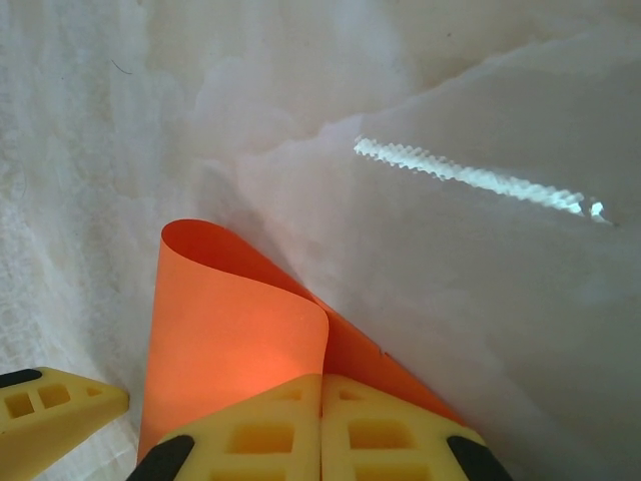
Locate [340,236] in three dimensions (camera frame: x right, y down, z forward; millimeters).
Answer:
(4, -2, 85)

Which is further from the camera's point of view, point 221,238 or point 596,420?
point 221,238

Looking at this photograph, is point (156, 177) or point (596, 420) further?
point (156, 177)

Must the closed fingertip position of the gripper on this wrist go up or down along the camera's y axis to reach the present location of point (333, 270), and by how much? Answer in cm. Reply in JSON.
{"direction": "up", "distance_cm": 3.0}

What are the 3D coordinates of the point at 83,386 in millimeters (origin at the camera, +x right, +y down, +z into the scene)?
(-104, 62, 170)

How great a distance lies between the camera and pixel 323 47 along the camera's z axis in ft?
0.26

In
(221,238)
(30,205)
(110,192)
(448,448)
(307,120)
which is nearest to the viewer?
(448,448)

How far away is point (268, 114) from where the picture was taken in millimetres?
91

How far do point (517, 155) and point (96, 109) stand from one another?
146mm

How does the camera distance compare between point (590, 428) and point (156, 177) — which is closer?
point (590, 428)

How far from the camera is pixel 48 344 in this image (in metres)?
0.25

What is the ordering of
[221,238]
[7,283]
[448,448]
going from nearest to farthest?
[448,448]
[221,238]
[7,283]

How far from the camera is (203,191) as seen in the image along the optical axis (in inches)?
4.42

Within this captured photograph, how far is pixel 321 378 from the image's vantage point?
8.7 cm

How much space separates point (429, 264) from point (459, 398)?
0.086 feet

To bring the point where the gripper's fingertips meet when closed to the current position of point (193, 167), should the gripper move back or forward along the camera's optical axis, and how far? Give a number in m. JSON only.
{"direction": "forward", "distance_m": 0.020}

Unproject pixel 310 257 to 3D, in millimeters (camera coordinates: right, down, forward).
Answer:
(-2, 3, 91)

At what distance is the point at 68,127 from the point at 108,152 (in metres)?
0.04

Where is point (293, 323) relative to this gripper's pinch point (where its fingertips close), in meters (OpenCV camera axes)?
(-0.007, -0.016, 0.002)

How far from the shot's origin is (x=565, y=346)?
61 mm

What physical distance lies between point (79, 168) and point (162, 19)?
0.09m

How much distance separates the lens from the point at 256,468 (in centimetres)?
5.8

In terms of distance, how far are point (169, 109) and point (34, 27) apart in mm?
107

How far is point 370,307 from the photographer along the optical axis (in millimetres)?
83

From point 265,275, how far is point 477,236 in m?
0.05

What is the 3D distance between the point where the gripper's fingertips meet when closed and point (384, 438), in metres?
0.02

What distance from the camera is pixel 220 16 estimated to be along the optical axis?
0.311 feet
